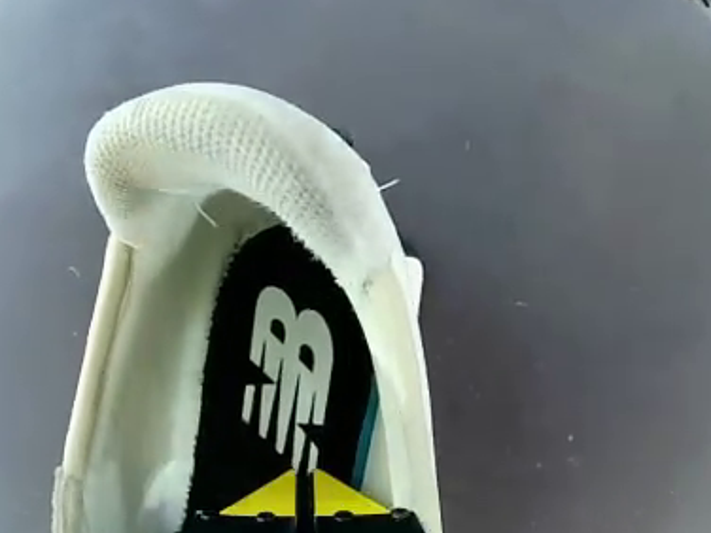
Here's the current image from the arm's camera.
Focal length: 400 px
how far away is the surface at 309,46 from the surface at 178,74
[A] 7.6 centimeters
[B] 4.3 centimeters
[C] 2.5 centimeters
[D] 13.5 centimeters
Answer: [A]
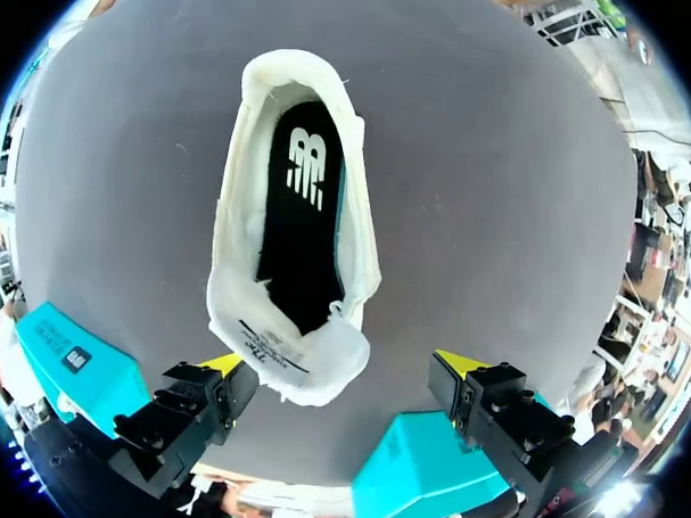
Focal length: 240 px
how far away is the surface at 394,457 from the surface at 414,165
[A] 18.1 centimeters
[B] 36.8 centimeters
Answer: [B]
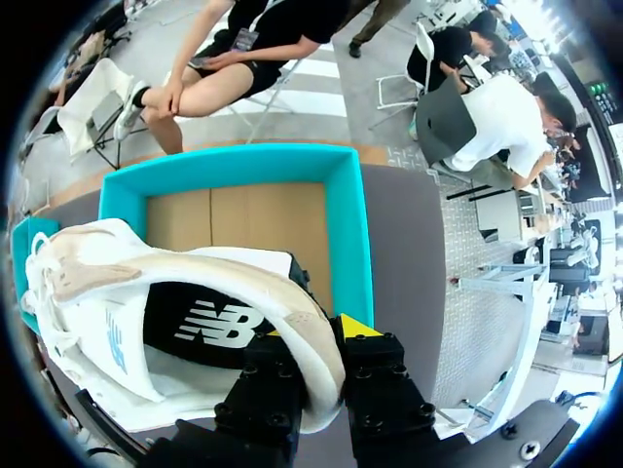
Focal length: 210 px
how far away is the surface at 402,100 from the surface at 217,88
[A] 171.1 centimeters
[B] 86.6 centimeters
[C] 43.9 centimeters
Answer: [A]
